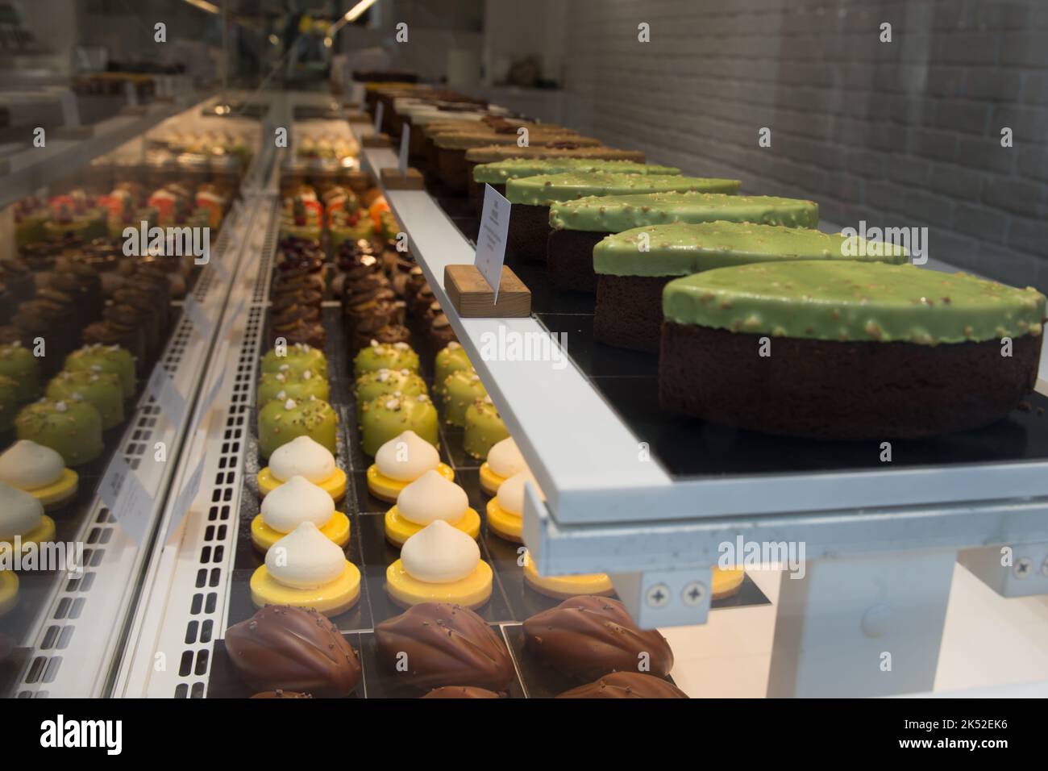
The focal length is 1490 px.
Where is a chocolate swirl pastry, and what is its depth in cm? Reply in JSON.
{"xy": [596, 639], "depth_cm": 95.4}
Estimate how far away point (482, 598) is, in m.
1.055
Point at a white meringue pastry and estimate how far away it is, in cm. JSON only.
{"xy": [439, 554], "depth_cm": 104.6}
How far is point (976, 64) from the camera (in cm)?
141.1
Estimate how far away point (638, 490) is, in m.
0.603
